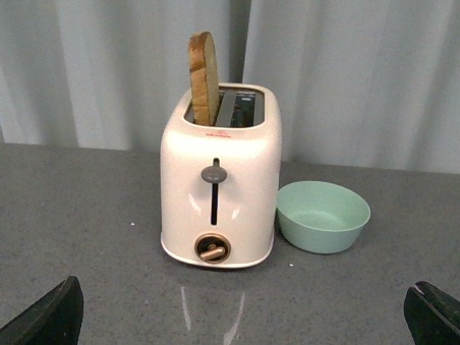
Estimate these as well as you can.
How far forward must the end effector still travel before its fingertips come level with the cream toaster in metres? -> roughly 0.265 meters
Robot self-check: advance 0.5 meters in gripper direction; still short of the bread slice? Return a boolean. -> false
